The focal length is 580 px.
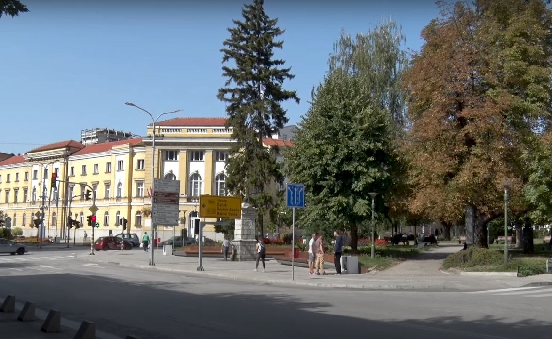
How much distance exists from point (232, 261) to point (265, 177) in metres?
14.9

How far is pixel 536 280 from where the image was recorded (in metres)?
23.0

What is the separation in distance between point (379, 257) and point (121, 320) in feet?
67.7

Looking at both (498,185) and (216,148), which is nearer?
(498,185)

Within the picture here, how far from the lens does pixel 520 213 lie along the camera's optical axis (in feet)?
117

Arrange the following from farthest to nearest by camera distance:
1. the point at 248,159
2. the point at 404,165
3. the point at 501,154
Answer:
the point at 248,159
the point at 404,165
the point at 501,154

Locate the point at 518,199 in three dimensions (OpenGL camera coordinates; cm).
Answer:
(1310, -164, -3112)

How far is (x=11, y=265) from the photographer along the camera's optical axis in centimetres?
3145

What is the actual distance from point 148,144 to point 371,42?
133ft

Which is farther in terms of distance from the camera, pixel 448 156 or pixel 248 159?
pixel 248 159

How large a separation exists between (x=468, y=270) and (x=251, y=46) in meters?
29.5

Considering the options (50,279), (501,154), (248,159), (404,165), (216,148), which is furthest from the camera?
(216,148)

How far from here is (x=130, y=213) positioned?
77812 mm

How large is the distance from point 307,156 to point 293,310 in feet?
66.3

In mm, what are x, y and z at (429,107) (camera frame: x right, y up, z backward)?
(8585, 3489, -32281)

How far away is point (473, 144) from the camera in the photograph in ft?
102

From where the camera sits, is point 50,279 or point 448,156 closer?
point 50,279

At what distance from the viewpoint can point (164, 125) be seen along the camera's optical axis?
249 feet

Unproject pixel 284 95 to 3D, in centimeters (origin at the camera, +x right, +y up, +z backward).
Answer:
(73, 642, -4994)

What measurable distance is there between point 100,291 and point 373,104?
68.6 feet

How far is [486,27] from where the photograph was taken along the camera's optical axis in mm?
30984

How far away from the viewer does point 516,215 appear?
37531 millimetres

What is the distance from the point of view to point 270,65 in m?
49.9
